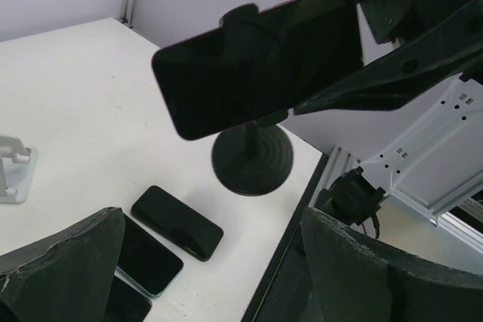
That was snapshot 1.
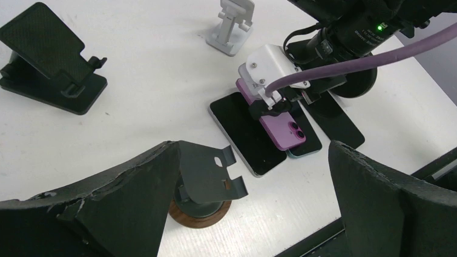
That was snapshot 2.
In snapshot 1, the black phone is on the left.
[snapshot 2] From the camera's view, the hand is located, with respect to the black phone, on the left.
